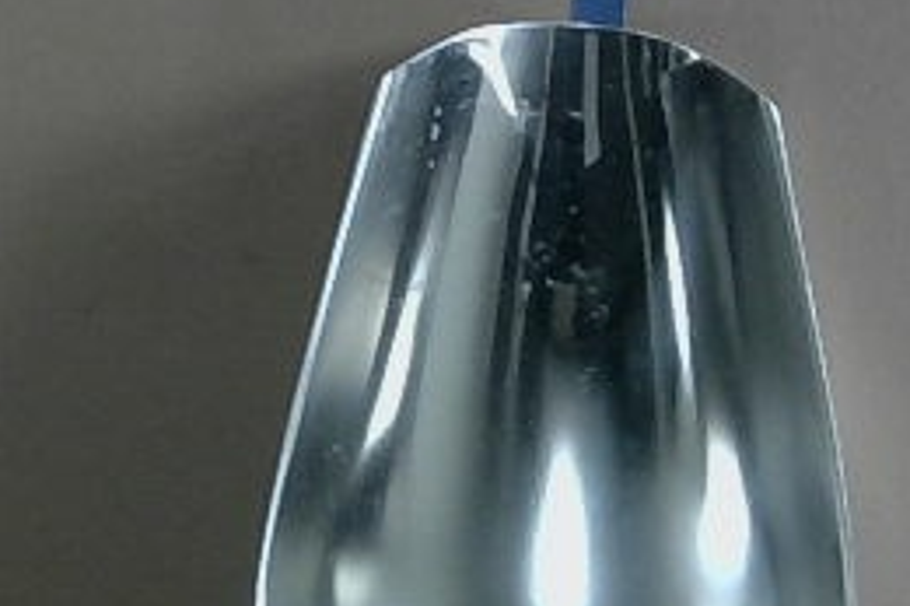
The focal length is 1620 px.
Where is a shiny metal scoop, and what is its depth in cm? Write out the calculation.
Pixel: (558, 565)
Edge pixels: (278, 486), (838, 486)
Apparent size = 838 − 278 = 560 px
Actual size ≈ 9.5 cm
Distance from the camera = focal length × actual size / apparent size = 1620 × 9.5 / 560 = 27.5 cm
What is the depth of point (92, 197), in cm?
30.8
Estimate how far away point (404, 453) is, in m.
0.28
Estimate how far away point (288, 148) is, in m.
0.30
